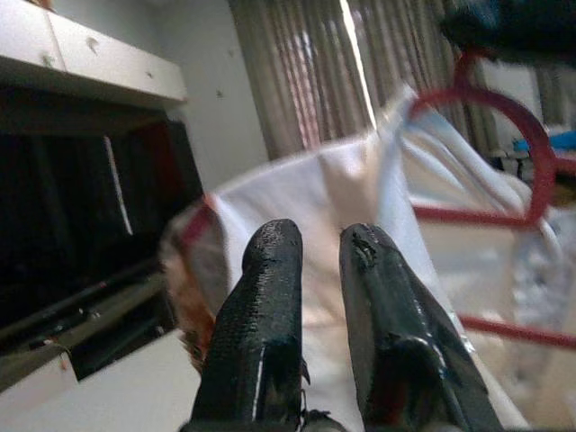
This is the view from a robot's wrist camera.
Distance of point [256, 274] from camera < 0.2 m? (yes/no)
yes
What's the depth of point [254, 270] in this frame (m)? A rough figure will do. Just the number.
0.07
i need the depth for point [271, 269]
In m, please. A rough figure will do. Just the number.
0.07
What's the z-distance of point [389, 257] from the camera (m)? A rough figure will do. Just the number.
0.07
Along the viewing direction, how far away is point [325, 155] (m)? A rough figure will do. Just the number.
0.20
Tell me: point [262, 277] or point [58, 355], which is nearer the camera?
point [262, 277]
